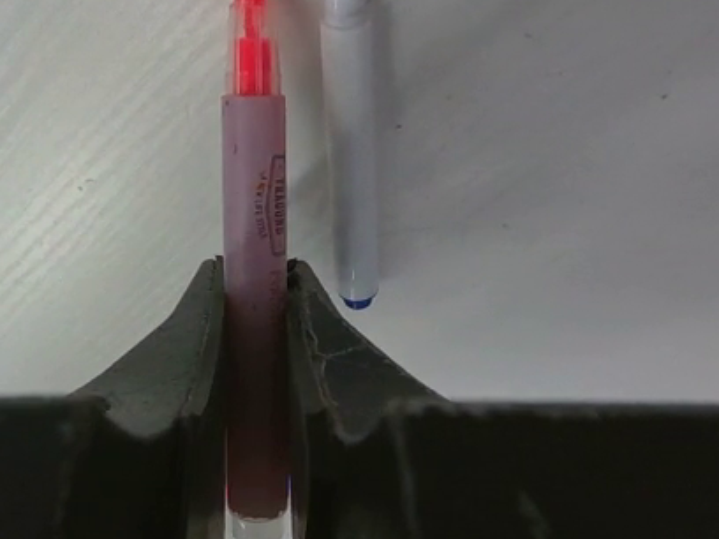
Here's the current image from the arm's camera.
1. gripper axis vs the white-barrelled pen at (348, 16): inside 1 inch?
no
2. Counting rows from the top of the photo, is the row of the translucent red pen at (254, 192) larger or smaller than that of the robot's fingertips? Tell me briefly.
The row number is smaller for the translucent red pen at (254, 192).
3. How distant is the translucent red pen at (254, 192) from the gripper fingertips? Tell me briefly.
About 1.5 inches straight-line.
